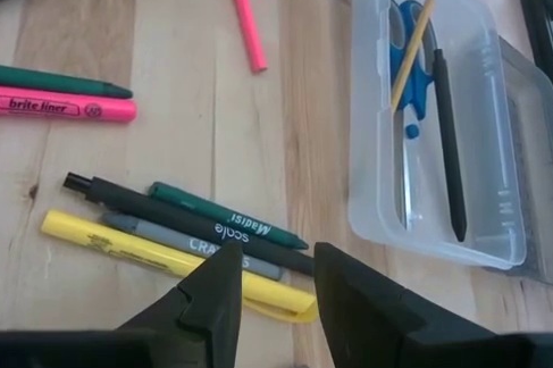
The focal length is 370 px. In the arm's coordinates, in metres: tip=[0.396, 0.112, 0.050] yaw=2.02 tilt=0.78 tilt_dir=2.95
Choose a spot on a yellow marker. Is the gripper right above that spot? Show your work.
Yellow marker: at (164, 258)
Going straight down, the gripper lands at: (191, 264)
Error right in the image ≈ -0.016 m
Error up in the image ≈ 0.002 m
Image right, in the arm's axes = (cos(yaw), sin(yaw)) = (cos(2.02), sin(2.02)) = (-0.434, 0.901)
Image up, in the arm's axes = (-sin(yaw), cos(yaw)) = (-0.901, -0.434)
Move = error right × image right + error up × image up = -0.016 × (-0.434, 0.901) + 0.002 × (-0.901, -0.434) = (0.005, -0.015) m
Goal = tip + move = (0.396, 0.112) + (0.005, -0.015) = (0.401, 0.097) m
Distance to move = √(0.005² + (-0.015)²) = 0.016 m
Lined up (within 0.02 m)? 0.016 < 0.02, so yes
